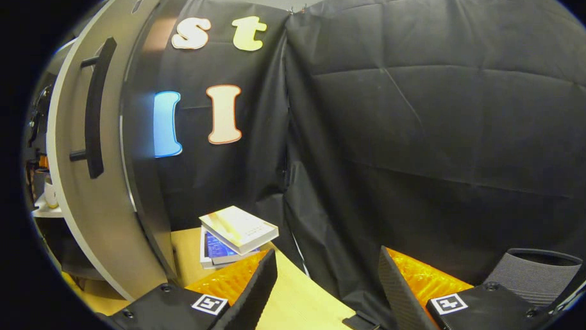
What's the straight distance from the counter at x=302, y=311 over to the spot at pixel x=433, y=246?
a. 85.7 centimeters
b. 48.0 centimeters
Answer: b. 48.0 centimeters
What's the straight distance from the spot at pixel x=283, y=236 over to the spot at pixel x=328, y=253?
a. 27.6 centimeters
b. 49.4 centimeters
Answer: a. 27.6 centimeters
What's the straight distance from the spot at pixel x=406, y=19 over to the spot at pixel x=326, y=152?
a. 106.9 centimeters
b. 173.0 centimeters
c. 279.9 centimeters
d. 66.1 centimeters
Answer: d. 66.1 centimeters
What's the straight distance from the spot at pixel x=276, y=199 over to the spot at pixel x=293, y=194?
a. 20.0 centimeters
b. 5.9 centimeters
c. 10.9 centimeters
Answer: c. 10.9 centimeters
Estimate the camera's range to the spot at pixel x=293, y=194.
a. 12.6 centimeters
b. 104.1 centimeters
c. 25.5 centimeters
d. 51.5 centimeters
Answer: b. 104.1 centimeters
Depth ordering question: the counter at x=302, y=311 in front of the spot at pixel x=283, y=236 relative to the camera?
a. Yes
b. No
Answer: a. Yes
